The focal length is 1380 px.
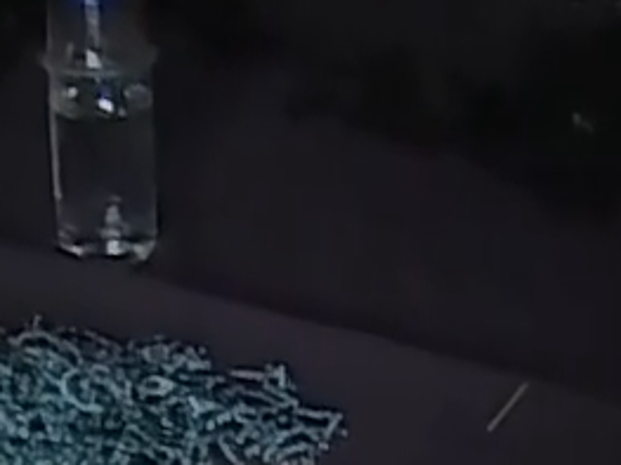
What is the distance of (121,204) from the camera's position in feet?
2.763

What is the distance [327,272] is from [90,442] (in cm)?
29.0

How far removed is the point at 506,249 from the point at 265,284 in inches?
7.46

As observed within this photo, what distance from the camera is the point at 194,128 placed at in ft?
2.949

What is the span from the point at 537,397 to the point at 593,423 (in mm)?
30

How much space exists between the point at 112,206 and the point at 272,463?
0.274 metres

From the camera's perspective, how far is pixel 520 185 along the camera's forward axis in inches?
36.48

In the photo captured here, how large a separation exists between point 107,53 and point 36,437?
0.235 meters

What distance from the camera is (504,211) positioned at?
3.000 ft

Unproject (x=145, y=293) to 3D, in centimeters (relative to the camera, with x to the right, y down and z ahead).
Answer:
(-9.0, 3.3, 74.9)

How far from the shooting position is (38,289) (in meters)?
0.747

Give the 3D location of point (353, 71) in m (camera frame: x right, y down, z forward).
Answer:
(0.032, -0.121, 1.049)

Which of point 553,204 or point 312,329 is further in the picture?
point 553,204

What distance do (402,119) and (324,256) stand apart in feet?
0.501

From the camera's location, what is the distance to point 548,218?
91.4cm

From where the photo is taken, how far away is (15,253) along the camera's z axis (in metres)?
0.765

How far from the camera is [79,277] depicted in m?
0.760

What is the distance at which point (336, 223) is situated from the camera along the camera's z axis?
2.934ft

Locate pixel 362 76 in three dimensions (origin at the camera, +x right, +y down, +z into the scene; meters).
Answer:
(0.039, -0.117, 1.044)
